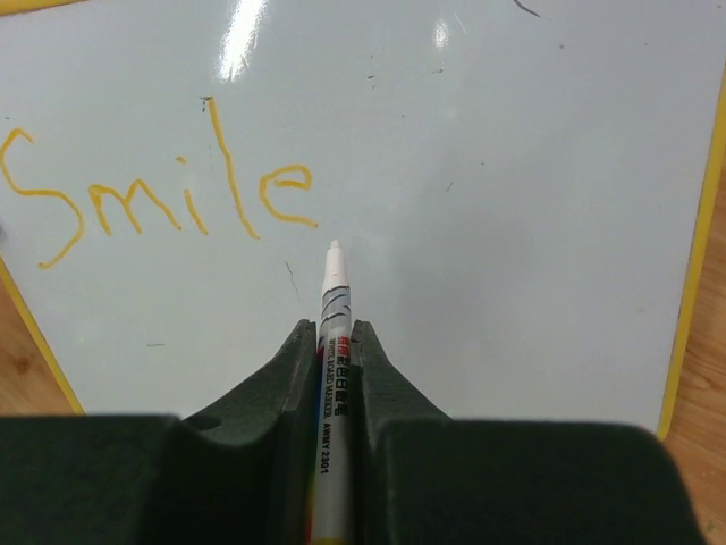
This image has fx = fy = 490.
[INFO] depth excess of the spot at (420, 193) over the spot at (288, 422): 138 mm
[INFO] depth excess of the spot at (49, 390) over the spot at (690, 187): 184 mm
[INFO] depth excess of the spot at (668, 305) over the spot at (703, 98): 44 mm
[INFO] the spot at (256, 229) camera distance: 228 mm
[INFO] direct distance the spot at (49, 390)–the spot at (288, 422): 401 mm
